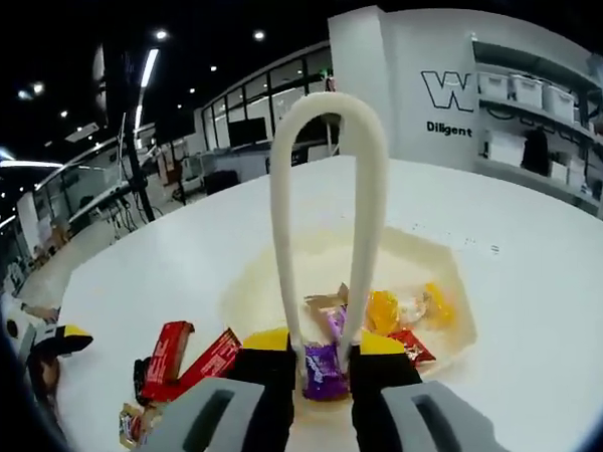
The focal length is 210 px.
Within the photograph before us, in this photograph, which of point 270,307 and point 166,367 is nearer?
point 166,367

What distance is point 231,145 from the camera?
2.42m

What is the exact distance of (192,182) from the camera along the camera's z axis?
3.75 metres

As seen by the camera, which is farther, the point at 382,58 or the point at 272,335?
the point at 382,58

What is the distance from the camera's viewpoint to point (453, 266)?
161mm

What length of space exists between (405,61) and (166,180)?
15.611 feet

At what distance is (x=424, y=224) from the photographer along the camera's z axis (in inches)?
11.92

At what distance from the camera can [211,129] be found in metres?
4.86

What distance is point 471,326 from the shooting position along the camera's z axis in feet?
0.33

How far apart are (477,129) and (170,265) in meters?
2.60

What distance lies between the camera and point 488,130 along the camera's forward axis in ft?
4.16

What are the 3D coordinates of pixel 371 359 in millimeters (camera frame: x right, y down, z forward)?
(29, 57, 74)

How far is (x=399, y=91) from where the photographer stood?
1.90 metres

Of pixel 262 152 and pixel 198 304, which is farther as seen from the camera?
pixel 262 152

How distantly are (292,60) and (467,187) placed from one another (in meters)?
3.85

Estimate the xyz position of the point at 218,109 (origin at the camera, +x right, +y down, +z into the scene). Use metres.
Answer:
(-2.207, -3.015, 4.631)

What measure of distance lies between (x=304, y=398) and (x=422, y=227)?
0.29 meters

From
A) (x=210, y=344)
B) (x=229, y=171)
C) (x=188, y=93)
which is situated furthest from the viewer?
(x=188, y=93)

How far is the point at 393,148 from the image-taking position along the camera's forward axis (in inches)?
85.46

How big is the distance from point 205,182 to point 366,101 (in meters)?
2.19

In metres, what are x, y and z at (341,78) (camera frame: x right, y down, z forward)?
(0.429, -1.772, 2.063)

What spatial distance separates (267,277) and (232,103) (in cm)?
537.2

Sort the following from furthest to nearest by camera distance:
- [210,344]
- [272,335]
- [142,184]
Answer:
[142,184] → [210,344] → [272,335]
